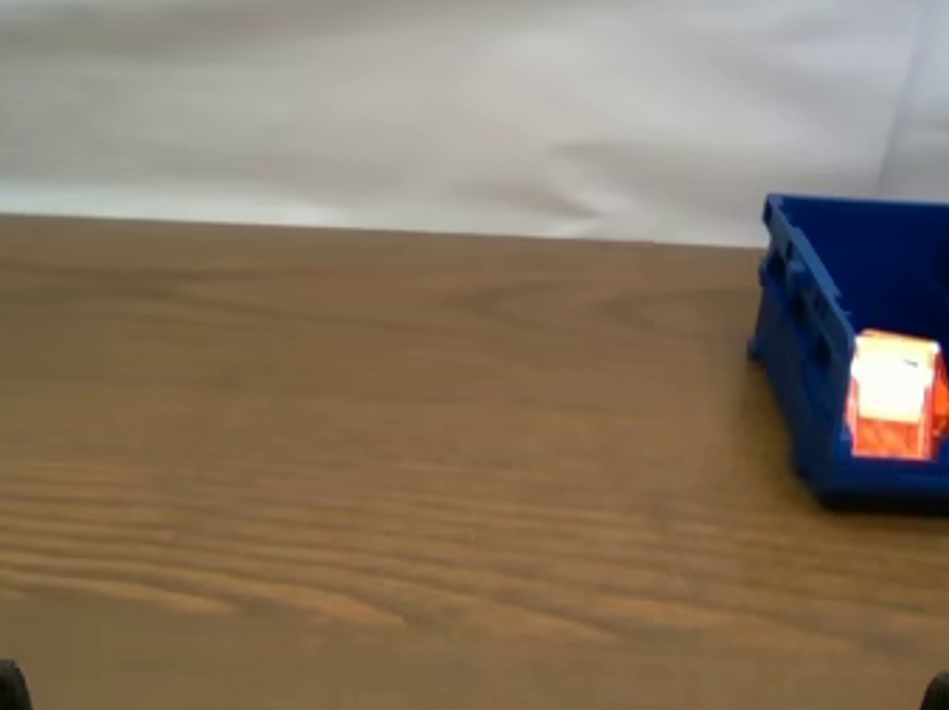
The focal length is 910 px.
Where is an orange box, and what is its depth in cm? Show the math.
Location: (897, 399)
Edges: (898, 457), (906, 334)
Apparent size = √((906 - 898)² + (457 - 334)²) = 123 px
Actual size ≈ 5.3 cm
Distance = focal length · actual size / apparent size = 910 · 5.3 / 123 = 39.2 cm
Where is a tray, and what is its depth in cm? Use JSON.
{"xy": [810, 363], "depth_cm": 38.7}
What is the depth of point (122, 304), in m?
0.53
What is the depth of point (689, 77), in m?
0.55
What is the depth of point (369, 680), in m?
0.30
